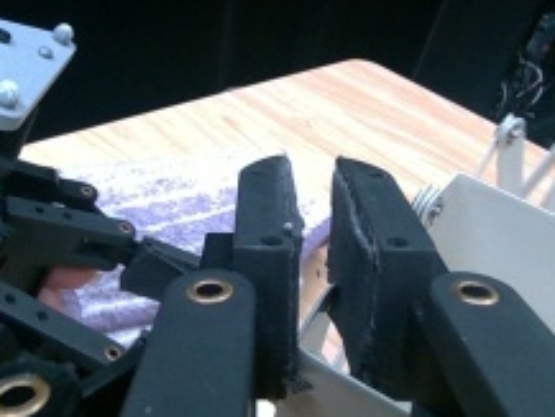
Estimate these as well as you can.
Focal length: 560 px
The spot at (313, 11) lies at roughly 142.5 cm from the camera.
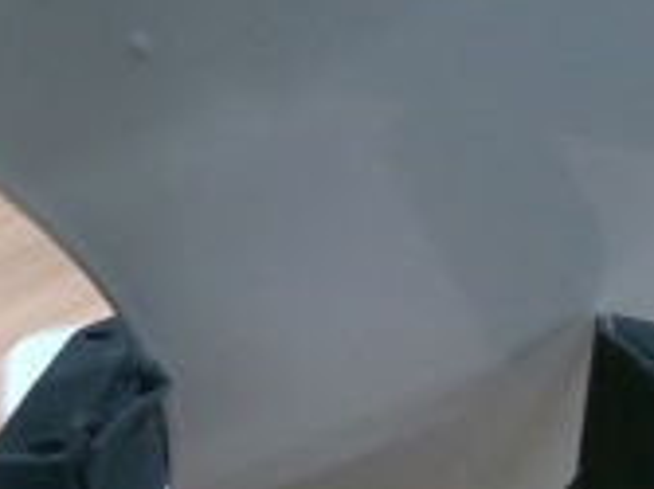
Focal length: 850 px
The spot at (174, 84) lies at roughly 7.4 cm from the camera.
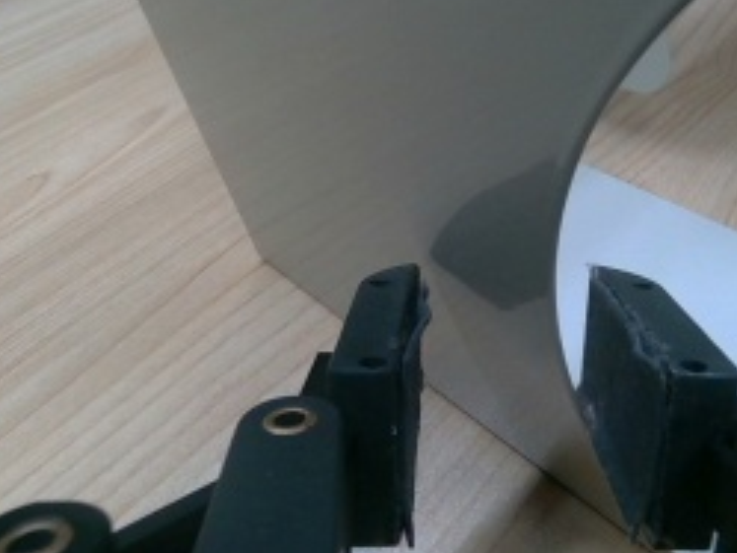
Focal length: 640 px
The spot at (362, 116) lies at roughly 9.2 cm from the camera.
